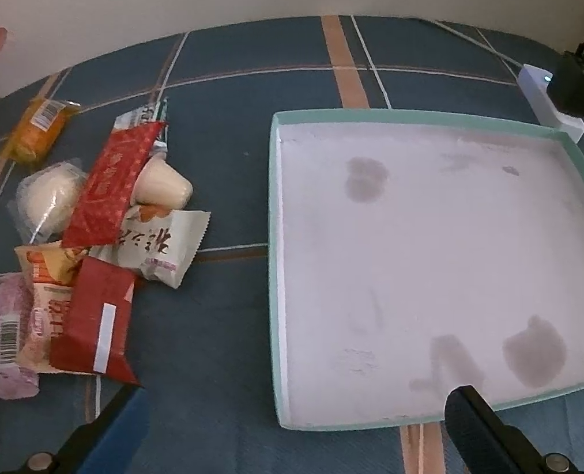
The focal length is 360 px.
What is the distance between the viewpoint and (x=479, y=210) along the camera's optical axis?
253 millimetres

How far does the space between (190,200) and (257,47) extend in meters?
0.248

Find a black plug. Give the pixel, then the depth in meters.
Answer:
(557, 99), 0.287 meters

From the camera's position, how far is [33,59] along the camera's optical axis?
0.419 meters

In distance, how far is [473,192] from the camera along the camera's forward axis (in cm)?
26.2

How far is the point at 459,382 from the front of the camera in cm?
18.8

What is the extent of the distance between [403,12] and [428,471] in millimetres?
562

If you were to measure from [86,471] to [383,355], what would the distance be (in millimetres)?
178

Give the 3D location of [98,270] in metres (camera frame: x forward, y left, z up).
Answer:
(0.208, 0.127, -0.019)

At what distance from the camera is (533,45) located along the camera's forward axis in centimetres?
43.5

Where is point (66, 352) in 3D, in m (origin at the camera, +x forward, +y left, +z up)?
(0.177, 0.139, -0.066)

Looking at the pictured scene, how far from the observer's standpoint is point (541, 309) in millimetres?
207

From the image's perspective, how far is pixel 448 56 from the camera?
0.384m

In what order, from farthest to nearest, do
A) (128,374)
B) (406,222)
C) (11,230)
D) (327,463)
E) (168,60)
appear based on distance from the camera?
(168,60) → (11,230) → (406,222) → (128,374) → (327,463)

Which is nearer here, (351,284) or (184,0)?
(351,284)

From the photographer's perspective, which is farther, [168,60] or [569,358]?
[168,60]

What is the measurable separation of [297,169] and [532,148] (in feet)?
0.764

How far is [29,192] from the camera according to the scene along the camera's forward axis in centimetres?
23.6
